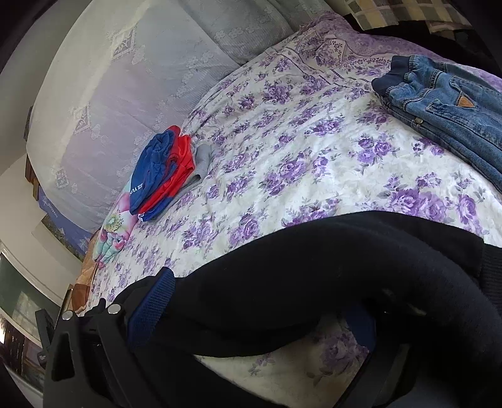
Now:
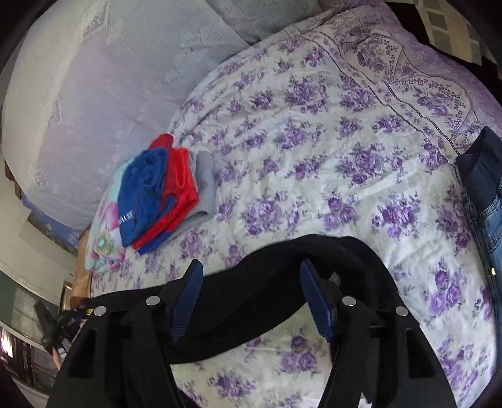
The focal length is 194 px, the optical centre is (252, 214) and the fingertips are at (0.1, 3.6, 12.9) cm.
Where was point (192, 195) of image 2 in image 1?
[189, 164]
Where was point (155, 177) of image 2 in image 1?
[164, 148]
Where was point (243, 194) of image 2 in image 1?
[227, 157]
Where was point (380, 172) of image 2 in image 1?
[315, 113]
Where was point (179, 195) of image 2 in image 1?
[180, 163]
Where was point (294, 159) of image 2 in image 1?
[263, 130]
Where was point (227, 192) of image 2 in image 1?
[216, 161]
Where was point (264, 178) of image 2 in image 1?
[241, 144]
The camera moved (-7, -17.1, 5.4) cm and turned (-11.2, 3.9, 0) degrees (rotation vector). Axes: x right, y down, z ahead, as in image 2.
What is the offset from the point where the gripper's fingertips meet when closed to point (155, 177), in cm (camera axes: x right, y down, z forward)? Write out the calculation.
Same point in image 1: (164, 148)
Lens distortion: too large to triangulate
Depth by eye ≈ 30.6 cm
Right of the camera ≈ -17.0 cm
Down from the camera ≈ -6.4 cm
From the fingertips = (right, down, depth) - fingertips = (-17.0, -6.4, 30.6) - (0.1, 3.6, 12.9) = (-17.1, -10.0, 17.7) cm
Is that point where the fingertips would close? no
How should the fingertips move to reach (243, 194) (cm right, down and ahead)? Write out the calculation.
Same point in image 1: (227, 157)
Lens distortion: small
With the camera's turn undone = (227, 157) rotated by (11.2, -3.9, 0) degrees = (211, 112)
Disparity in y = 112 - 194 = -82 px
Pixels from centre = 112 - 214 = -102 px
Depth = (focal length * move down - pixels from centre * move ahead) / disparity = (194 * (-17.1) - (-102) * 5.4) / (-82) = (-3317.4 - (-550.8)) / (-82) = -2766.6 / (-82) = 33.7 cm
Right of the camera = (x - centre x) * depth / focal length = (243 - 252) * 33.7 / 194 = -1.6 cm
Down from the camera = (y - centre y) * depth / focal length = (194 - 214) * 33.7 / 194 = -3.5 cm
From the fingertips = (right, down, depth) - fingertips = (-1.6, -3.5, 33.7) - (0.1, 3.6, 12.9) = (-1.7, -7.1, 20.8) cm
Is that point where the fingertips would close? no
